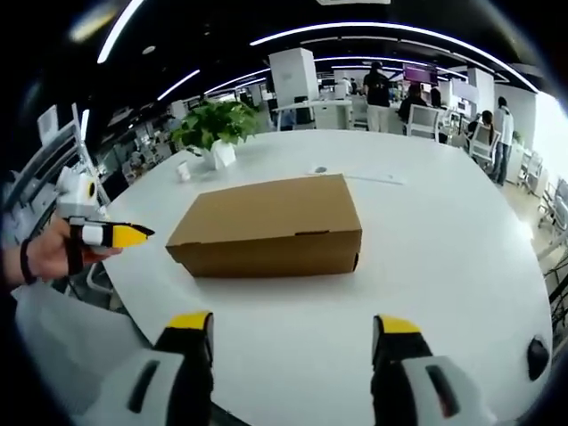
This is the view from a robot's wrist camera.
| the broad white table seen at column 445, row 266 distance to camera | 22 centimeters |
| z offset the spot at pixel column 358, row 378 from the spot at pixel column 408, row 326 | 7 centimeters |
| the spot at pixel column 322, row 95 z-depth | 452 centimeters |
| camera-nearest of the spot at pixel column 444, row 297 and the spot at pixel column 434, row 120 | the spot at pixel column 444, row 297 |
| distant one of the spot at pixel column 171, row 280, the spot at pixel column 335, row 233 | the spot at pixel column 171, row 280 |
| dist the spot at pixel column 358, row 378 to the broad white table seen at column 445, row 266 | 23 centimeters |
